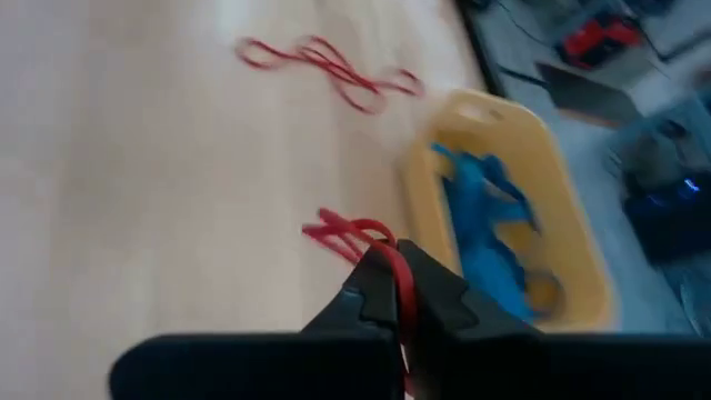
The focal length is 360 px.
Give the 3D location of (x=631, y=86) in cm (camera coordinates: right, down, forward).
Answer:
(271.6, -108.9, 349.9)

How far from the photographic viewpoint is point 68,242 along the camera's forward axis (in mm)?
199

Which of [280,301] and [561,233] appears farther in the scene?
[561,233]

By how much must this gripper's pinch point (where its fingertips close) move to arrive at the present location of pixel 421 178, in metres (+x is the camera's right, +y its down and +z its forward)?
(0.046, -0.034, 0.194)

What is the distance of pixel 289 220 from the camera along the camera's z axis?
0.27 metres

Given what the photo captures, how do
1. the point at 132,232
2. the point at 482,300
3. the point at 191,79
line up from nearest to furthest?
the point at 482,300
the point at 132,232
the point at 191,79

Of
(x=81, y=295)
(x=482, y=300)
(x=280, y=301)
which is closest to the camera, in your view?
(x=482, y=300)

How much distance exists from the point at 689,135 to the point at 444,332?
3.38 m

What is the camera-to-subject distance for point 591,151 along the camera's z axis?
8.355ft

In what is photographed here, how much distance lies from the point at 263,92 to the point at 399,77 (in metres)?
0.17

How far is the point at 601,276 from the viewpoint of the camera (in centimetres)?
30.0

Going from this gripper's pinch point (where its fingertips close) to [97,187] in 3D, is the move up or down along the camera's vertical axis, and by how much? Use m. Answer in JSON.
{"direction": "up", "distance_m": 0.025}

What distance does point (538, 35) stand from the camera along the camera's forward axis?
9.506ft

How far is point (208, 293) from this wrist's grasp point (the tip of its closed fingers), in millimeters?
159

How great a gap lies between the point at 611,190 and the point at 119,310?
296.8 centimetres

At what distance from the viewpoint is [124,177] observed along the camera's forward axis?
0.743 ft

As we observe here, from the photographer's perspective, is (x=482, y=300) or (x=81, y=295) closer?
(x=482, y=300)

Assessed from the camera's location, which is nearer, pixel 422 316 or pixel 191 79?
pixel 422 316

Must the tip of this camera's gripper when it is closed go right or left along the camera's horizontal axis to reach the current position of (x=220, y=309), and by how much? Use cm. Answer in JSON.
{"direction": "left", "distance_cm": 9.4}

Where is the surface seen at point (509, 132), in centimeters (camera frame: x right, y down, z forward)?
(15.4, -6.4, 35.8)

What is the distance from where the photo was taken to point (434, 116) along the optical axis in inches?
11.50

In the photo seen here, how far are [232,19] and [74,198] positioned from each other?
0.20 meters

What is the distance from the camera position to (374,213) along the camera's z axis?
310 millimetres

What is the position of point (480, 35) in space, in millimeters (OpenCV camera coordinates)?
(177, -229, 505)

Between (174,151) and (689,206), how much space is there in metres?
2.95

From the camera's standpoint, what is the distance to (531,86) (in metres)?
2.48

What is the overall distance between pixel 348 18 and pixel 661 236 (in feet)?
9.28
